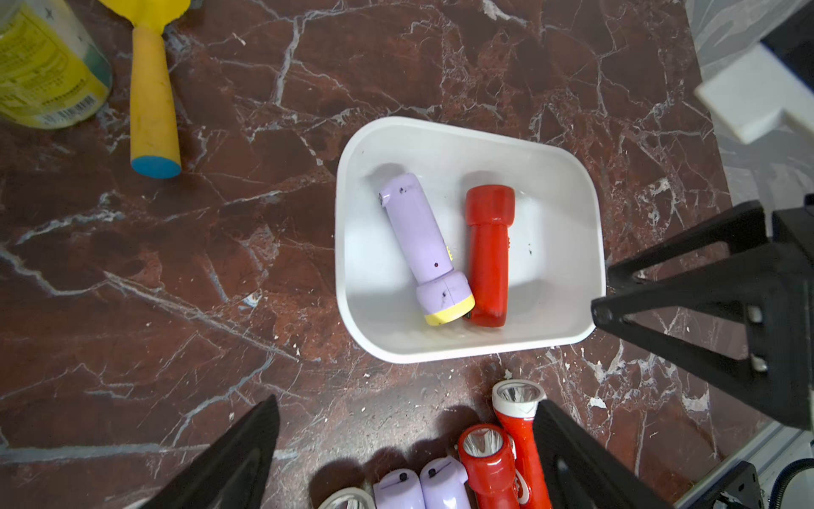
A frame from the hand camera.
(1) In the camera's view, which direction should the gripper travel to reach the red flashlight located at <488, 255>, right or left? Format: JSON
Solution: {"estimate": "right"}
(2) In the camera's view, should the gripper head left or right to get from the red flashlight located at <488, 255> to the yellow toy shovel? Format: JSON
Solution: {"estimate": "left"}
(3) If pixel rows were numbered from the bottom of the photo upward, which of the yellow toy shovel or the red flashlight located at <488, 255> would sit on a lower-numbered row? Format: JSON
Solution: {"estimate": "the red flashlight"}
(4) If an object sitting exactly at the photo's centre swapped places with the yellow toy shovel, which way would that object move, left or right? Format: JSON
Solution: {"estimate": "left"}
